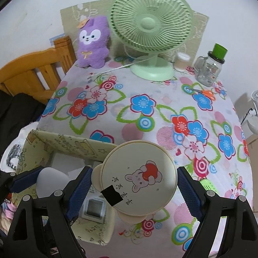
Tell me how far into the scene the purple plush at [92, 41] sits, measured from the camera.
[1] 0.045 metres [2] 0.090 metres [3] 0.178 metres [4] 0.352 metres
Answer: 4
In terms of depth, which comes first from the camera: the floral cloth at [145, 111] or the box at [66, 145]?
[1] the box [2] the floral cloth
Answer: 1
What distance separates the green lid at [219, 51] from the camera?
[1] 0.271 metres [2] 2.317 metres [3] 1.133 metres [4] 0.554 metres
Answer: 1
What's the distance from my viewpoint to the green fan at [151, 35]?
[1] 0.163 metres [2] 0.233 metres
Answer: 2
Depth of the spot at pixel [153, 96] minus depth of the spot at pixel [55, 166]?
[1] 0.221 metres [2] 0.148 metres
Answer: 2
